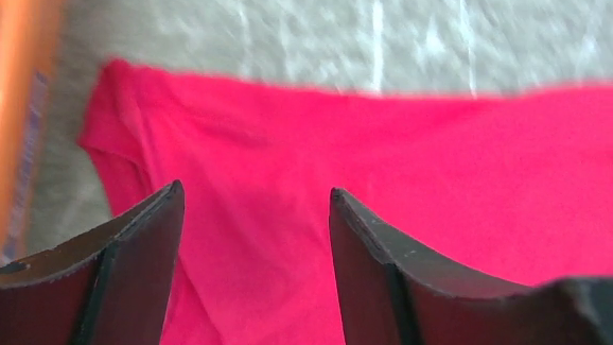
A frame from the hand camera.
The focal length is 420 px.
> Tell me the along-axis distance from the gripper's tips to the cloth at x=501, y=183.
Approx. 15.8 centimeters
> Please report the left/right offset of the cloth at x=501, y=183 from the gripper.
Right: 23.5 centimeters
